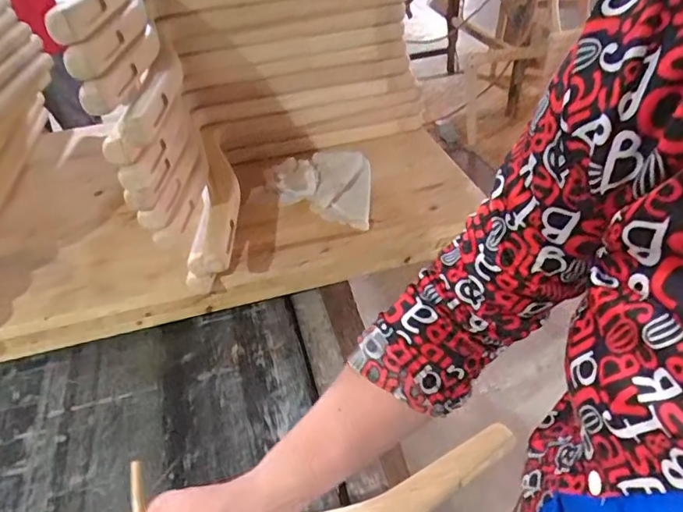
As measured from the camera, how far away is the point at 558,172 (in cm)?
28.2

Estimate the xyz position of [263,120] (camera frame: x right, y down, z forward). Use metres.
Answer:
(-0.148, -0.255, 1.002)

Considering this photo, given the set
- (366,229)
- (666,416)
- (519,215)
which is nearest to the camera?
(666,416)

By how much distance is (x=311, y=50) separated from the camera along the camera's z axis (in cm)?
92.2

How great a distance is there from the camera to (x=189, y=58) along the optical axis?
0.90 meters

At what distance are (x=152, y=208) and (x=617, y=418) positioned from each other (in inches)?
22.05

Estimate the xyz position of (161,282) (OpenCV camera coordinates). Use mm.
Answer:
(-270, 40, 797)

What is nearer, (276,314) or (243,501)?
(243,501)

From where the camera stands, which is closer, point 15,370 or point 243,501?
point 243,501

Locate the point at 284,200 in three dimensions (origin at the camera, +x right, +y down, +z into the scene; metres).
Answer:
(-0.101, -0.098, 0.936)

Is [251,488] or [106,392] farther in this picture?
[106,392]

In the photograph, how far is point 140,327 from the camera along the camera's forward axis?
2.612 ft

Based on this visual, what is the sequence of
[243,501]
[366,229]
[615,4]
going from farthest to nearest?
1. [366,229]
2. [243,501]
3. [615,4]

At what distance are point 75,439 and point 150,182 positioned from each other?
346 mm

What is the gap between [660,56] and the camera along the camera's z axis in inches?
8.63

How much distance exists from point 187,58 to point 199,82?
0.143ft

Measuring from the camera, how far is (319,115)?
1.03 m

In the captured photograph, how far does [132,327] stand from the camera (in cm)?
79.2

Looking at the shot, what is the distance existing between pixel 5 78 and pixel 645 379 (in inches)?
45.63

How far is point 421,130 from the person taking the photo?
1104 mm

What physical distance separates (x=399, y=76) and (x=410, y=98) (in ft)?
0.18

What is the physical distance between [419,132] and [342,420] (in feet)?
2.65

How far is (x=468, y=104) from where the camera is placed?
8.749 ft
